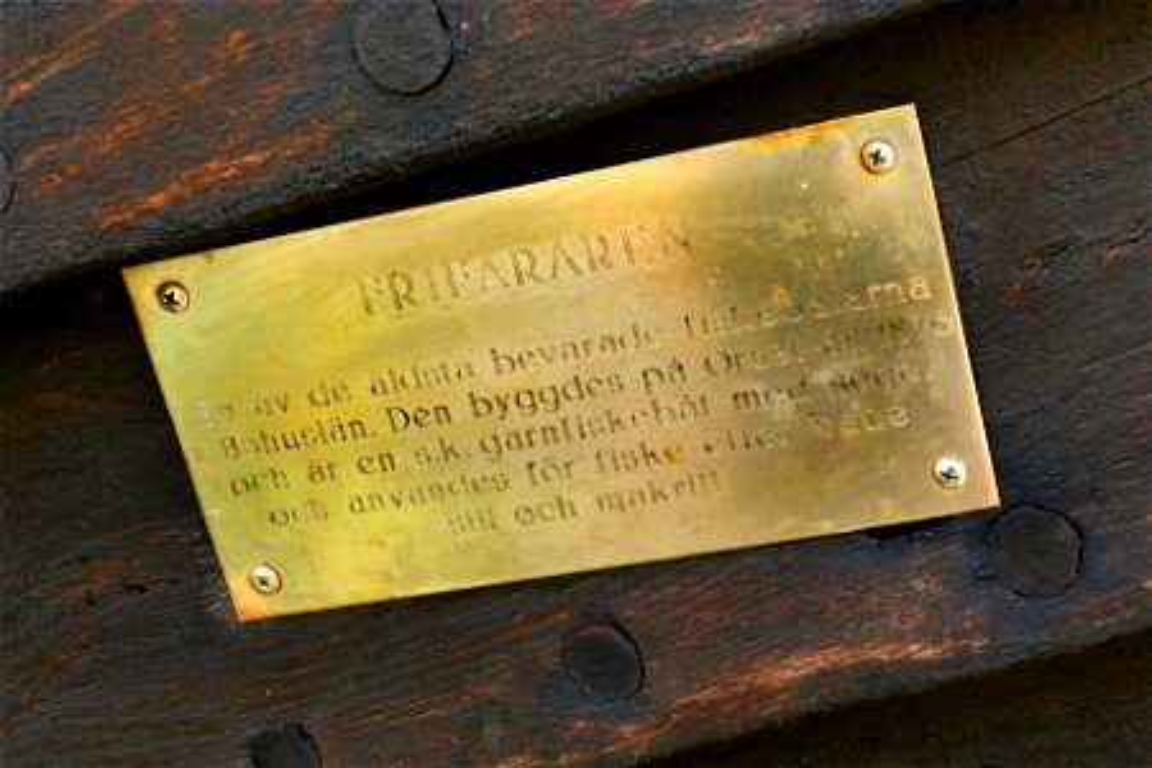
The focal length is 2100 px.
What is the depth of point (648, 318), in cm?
46.1
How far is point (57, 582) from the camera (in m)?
0.522
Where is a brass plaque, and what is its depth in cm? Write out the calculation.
Pixel: (579, 369)
Edges: (180, 431), (956, 316)
Size in the image = √((956 − 180)² + (431 − 316)²) = 784 px
Actual size ≈ 17.5 cm
Distance from the camera = focal length × actual size / size in the image = 2100 × 17.5 / 784 = 46.9 cm
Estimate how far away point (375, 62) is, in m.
0.446
